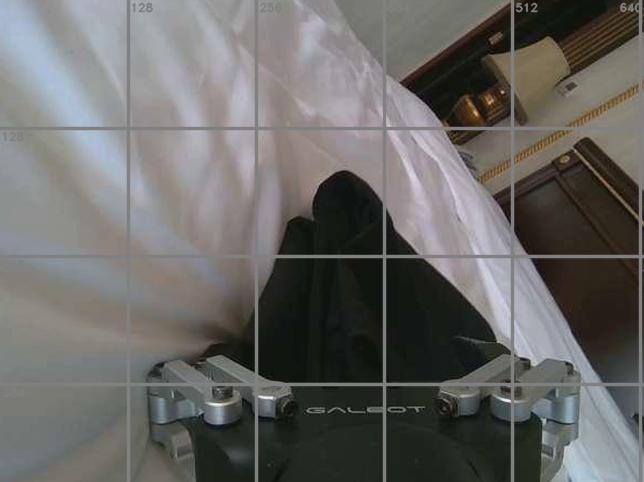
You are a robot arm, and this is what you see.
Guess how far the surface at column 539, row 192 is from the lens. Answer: 2.06 m
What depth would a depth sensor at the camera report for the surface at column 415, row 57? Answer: 3.42 m
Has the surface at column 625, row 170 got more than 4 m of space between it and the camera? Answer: No
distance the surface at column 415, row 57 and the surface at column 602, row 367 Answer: 2.70 m
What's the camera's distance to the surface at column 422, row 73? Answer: 3.41 m
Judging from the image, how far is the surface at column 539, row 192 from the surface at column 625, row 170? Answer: 0.36 m
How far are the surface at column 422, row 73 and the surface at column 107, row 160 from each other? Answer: 3.63 m
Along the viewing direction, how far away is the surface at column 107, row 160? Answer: 0.14 m
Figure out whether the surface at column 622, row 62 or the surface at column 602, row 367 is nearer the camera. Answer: The surface at column 602, row 367
